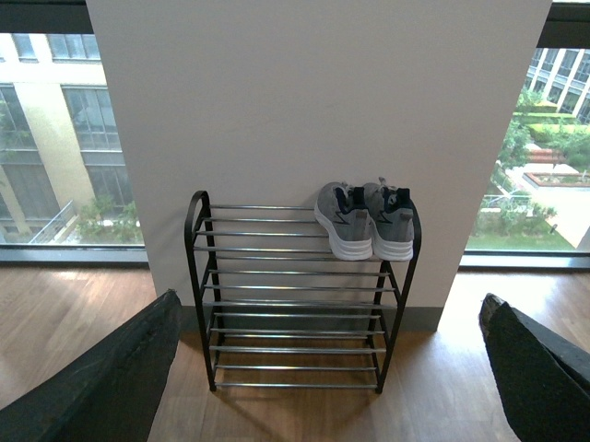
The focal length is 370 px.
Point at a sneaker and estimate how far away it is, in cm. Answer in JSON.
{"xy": [341, 211], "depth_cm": 69.1}
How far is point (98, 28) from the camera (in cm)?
62.9
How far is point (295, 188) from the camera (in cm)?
81.3
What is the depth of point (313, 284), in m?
1.00
